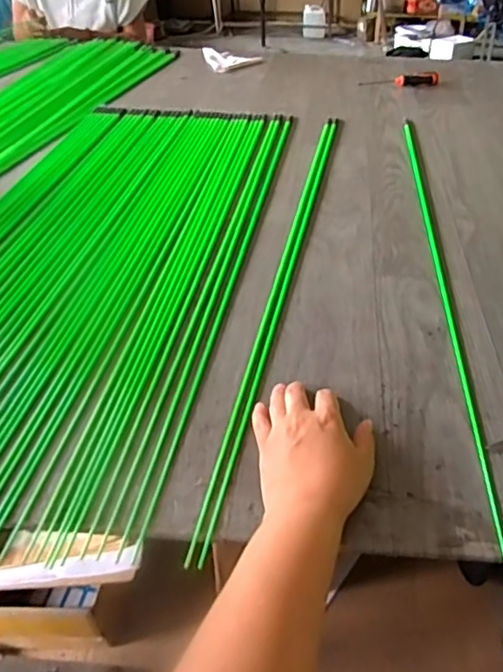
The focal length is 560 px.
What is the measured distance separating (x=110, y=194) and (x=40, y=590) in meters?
0.67

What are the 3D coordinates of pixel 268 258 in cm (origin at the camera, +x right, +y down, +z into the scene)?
(2.3, -10.1, 72.6)

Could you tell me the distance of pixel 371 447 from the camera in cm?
47.1

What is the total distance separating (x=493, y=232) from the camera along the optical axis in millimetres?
765

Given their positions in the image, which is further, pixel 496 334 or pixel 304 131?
pixel 304 131

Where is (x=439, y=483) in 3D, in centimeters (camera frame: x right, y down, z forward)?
(15.4, 12.0, 45.9)

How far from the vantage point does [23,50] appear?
1.52 m

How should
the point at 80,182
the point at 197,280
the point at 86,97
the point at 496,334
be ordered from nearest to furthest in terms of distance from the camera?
the point at 496,334 < the point at 197,280 < the point at 80,182 < the point at 86,97

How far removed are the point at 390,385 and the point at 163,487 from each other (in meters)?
0.23

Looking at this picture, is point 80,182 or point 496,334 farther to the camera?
point 80,182

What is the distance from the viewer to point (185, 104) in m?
1.18

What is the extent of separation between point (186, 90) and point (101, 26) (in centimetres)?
84.3

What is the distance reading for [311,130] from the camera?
1069 millimetres

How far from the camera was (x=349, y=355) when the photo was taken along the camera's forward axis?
0.58 metres

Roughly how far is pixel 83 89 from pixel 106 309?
83.1 centimetres

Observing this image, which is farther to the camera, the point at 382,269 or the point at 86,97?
the point at 86,97

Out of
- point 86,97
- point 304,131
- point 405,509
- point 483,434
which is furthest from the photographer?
point 86,97

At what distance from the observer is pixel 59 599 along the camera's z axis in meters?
1.02

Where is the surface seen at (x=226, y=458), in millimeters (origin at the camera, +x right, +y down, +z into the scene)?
(-19, 101, 485)

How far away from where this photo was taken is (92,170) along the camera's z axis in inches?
36.77

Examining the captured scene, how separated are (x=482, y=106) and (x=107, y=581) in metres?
1.18

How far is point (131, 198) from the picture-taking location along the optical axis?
2.822ft

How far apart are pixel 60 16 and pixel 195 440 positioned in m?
1.88
